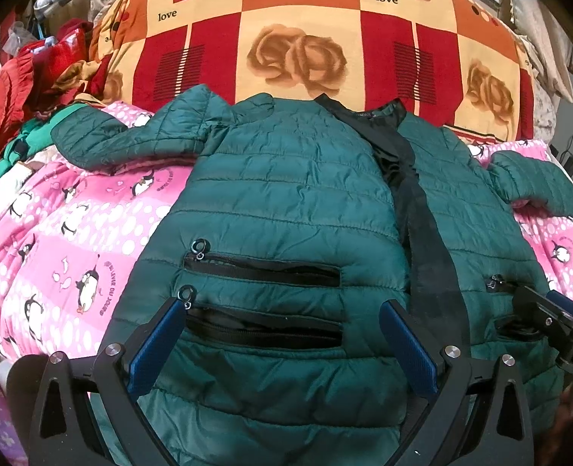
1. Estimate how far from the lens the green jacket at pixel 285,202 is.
201 mm.
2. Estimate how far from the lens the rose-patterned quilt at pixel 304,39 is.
362 mm.
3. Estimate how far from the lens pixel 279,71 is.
393 mm.
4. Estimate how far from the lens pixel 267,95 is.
366 mm.
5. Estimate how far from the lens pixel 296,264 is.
163 mm.
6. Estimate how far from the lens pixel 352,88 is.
397 mm.
